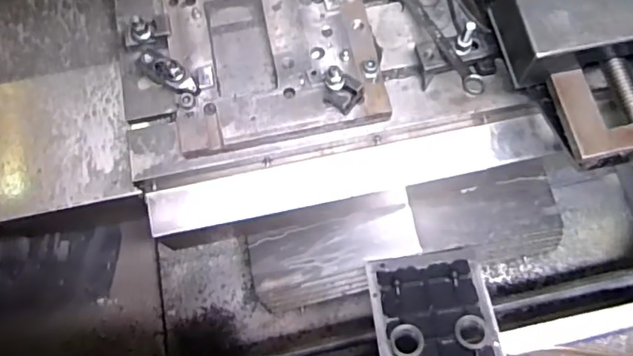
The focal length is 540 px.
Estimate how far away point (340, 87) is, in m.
0.801
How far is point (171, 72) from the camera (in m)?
0.820
